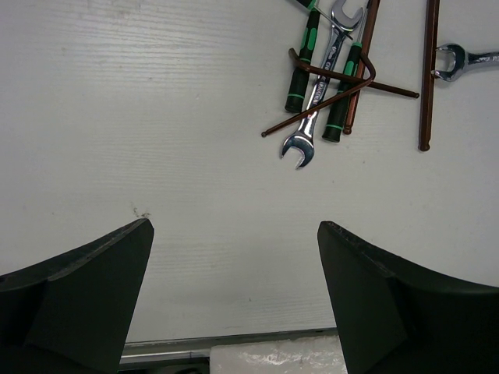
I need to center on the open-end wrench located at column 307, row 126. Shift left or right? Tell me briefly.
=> Right, no doubt.
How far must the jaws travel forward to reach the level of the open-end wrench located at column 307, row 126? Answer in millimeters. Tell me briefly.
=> I'd say 160 mm.
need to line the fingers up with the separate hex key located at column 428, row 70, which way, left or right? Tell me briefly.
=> Looks like right.
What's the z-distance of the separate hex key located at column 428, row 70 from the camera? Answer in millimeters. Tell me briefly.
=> Around 310 mm.
